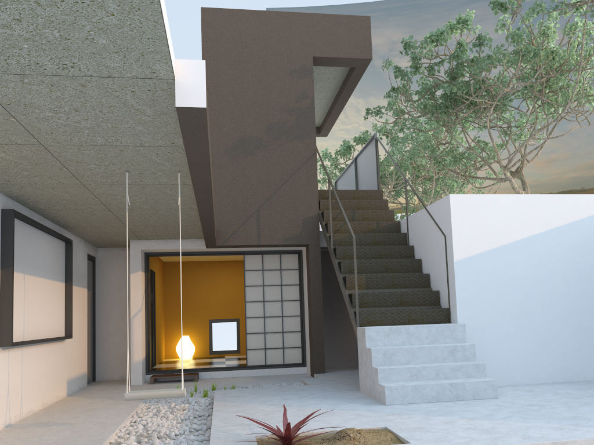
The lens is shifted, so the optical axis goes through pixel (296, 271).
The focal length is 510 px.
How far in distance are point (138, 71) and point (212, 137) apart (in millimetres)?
5409

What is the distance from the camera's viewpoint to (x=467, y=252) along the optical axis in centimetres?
598

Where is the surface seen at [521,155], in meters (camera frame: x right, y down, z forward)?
(3.97, -2.04, 9.05)

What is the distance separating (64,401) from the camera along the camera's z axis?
624cm

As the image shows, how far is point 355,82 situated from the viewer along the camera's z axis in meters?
9.17

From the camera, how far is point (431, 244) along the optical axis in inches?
259

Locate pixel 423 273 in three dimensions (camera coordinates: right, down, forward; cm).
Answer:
(169, 3, 684)

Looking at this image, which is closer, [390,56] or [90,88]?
[90,88]

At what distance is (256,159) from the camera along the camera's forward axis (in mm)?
7898

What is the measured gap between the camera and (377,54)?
68.2ft

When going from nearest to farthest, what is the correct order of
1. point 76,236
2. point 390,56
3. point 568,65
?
point 76,236, point 568,65, point 390,56

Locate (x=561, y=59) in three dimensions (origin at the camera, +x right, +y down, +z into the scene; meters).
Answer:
(3.74, -2.99, 7.24)

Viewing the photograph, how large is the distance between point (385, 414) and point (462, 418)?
64 cm

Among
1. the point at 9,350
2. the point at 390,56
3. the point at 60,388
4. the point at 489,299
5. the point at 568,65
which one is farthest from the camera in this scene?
the point at 390,56

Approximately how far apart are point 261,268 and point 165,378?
2.33 meters

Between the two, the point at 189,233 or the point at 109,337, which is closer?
the point at 189,233

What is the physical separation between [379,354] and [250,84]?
16.0 ft

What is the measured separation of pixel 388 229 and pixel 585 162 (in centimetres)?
1417

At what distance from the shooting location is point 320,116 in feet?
36.4

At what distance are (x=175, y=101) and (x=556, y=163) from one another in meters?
18.9

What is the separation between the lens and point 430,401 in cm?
497

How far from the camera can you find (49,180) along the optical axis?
14.5ft

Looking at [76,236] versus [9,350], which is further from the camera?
[76,236]
